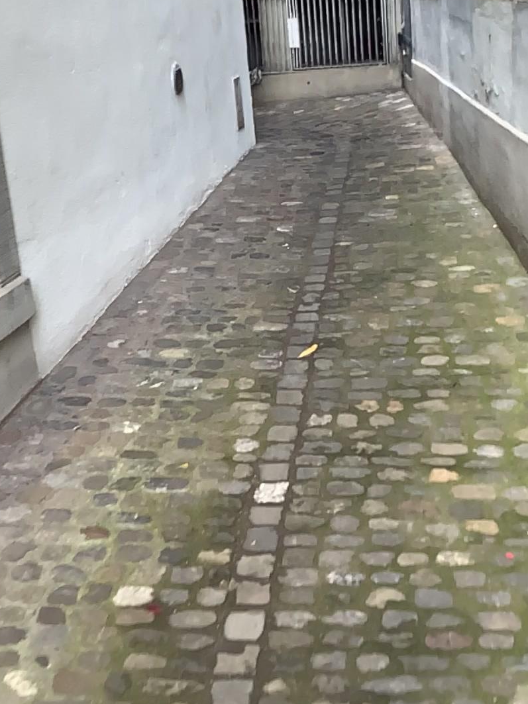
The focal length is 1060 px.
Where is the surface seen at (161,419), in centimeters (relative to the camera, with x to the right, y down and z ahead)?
(-31, 20, 326)

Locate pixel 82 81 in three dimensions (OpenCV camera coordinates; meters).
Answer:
(-0.70, -1.04, 3.96)

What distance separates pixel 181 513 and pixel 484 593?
795mm

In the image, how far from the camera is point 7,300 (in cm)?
328

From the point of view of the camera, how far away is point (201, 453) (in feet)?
10.0

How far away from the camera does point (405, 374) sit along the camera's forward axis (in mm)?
3407

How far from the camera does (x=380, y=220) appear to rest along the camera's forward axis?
4783mm

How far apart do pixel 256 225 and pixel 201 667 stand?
290 cm

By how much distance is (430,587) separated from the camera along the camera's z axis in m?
2.44

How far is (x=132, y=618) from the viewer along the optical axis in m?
2.43

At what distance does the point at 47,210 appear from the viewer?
11.9 ft

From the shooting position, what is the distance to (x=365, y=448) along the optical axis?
119 inches

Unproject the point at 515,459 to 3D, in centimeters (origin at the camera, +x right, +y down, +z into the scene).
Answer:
(66, 28, 289)

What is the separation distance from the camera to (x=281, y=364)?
11.7 feet
